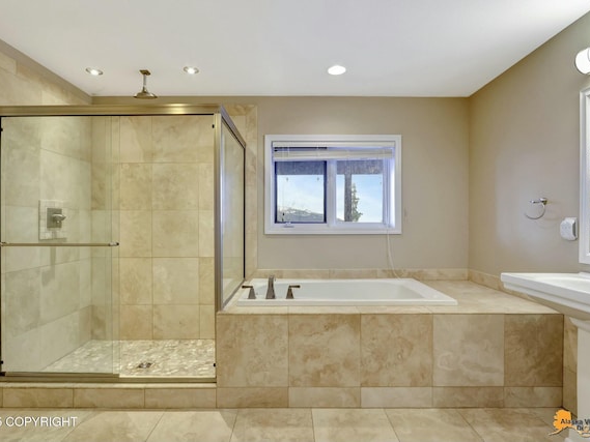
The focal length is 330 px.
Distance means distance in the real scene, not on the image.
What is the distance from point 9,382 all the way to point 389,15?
3106 millimetres

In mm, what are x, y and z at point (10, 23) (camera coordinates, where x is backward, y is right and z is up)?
(-1890, -1626, 1134)

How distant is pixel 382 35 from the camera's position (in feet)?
6.62

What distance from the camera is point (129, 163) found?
292cm

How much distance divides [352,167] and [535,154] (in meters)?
1.42

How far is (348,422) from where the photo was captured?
1.83 metres

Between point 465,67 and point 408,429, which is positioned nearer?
point 408,429

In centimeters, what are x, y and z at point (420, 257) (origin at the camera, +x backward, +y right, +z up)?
(-304, 116, -33)

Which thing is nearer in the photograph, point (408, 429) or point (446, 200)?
point (408, 429)

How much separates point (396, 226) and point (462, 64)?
1.37 m

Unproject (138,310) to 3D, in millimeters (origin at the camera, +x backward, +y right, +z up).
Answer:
(-2952, -1400, -798)

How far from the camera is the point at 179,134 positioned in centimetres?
293

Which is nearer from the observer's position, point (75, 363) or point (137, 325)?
point (75, 363)

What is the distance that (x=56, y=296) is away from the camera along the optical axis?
2212 millimetres

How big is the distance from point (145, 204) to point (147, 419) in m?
1.73

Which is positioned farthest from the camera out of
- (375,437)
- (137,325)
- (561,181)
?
(137,325)

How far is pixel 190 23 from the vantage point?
189cm

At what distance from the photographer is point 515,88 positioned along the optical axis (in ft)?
7.89

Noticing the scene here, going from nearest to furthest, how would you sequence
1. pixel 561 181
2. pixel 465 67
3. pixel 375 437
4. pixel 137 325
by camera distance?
1. pixel 375 437
2. pixel 561 181
3. pixel 465 67
4. pixel 137 325

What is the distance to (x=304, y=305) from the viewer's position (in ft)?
6.92

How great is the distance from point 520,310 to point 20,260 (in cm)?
314

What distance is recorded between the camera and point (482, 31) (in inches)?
77.6

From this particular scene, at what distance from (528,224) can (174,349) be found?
2.84 metres
